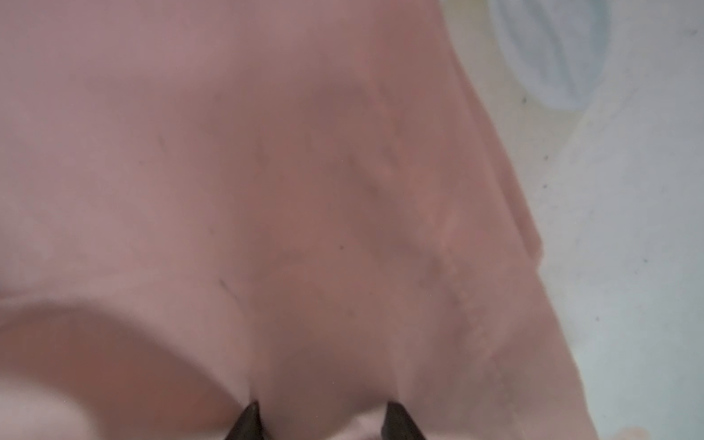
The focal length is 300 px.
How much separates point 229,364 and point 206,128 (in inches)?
2.42

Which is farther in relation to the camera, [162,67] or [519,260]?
[519,260]

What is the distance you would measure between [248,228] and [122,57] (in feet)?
0.15

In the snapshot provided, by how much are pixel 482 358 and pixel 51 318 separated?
124mm

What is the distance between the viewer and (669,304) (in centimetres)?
11.6

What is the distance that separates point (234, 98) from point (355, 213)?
0.135 feet

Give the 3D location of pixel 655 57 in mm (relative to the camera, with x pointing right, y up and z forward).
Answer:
(84, 42, 97)

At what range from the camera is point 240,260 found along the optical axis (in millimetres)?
80

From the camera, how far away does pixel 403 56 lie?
82 millimetres

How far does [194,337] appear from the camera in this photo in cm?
7.9

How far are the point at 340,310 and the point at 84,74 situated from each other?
8.3 centimetres

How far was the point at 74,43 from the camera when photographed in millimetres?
64

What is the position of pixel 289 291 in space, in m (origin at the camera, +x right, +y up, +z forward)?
(-0.018, -0.020, 0.084)

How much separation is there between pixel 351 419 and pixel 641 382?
0.12m

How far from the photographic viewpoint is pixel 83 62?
2.55 inches

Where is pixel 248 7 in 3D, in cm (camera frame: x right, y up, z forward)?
(-2.4, 4.5, 7.2)

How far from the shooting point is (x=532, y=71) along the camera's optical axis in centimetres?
9.0

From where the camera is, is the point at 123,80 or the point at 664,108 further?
the point at 664,108

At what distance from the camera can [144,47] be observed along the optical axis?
67 millimetres

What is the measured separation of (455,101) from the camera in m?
0.09
